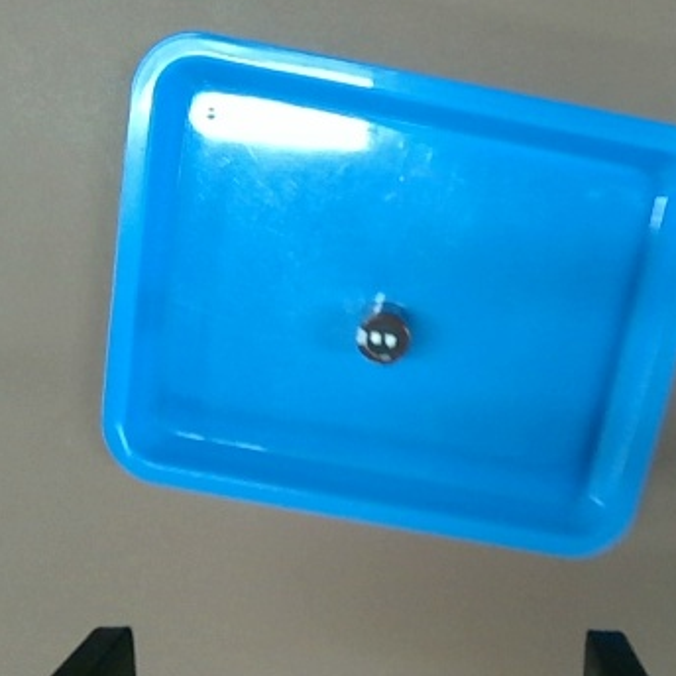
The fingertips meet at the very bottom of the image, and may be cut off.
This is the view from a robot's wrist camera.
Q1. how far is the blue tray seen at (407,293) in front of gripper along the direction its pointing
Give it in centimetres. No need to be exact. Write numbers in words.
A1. Thirty-one centimetres.

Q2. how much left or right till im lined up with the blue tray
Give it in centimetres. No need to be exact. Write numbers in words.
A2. One centimetre to the right.

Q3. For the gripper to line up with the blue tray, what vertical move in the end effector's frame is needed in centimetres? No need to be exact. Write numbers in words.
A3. Nine centimetres up.

